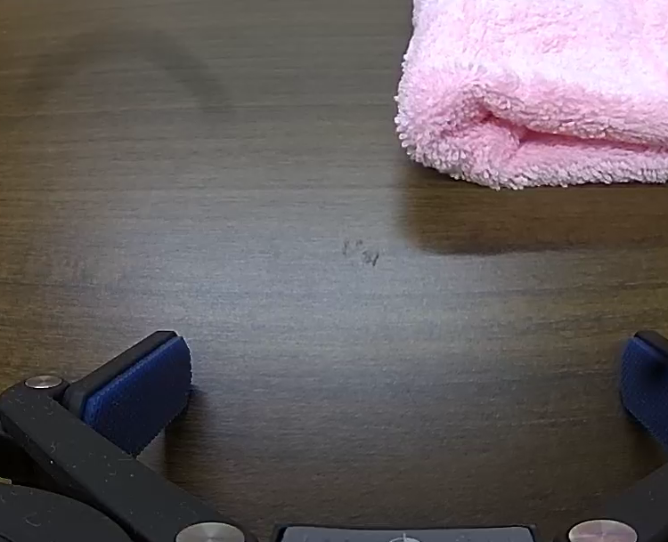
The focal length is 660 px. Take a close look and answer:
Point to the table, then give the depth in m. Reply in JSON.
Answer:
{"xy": [37, 136], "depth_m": 0.237}

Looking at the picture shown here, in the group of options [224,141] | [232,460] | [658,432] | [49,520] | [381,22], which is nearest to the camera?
[49,520]

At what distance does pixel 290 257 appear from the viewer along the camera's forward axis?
0.184m

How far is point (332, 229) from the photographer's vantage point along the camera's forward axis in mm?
190

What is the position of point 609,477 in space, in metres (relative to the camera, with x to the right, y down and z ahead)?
(0.058, 0.046, 0.129)

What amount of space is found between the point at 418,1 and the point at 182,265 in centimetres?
14.8

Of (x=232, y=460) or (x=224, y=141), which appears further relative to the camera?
(x=224, y=141)

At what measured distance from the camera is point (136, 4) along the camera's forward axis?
0.323m

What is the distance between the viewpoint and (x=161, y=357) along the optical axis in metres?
0.130

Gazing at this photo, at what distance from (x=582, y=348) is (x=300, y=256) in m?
0.079

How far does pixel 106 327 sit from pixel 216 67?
138 millimetres

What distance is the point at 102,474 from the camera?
7.8 cm

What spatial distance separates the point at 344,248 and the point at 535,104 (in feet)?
0.224

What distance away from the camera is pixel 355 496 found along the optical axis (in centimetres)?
13.3

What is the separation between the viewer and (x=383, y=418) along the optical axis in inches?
5.75

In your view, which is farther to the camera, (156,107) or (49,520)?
(156,107)

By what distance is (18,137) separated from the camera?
238 mm

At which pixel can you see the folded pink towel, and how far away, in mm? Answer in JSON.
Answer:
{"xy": [607, 56], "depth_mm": 200}

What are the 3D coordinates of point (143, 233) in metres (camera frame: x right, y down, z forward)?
(-0.058, -0.010, 0.195)
